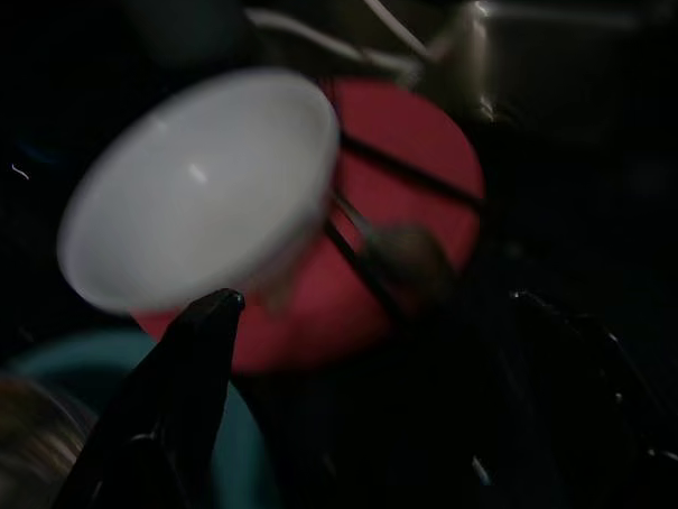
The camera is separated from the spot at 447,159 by 24.1 cm.
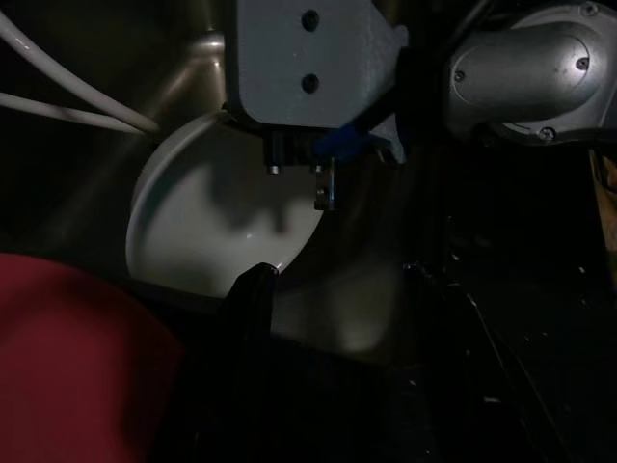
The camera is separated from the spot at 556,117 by 14.0 cm.
